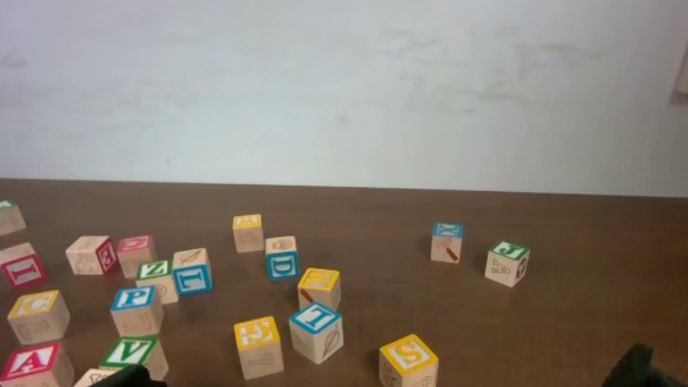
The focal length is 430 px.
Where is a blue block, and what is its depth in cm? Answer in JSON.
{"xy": [191, 276], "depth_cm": 40.9}
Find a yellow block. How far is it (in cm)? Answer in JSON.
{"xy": [410, 355], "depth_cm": 30.2}
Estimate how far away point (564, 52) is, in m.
0.538
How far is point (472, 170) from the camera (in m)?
0.623
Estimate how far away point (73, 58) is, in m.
0.588
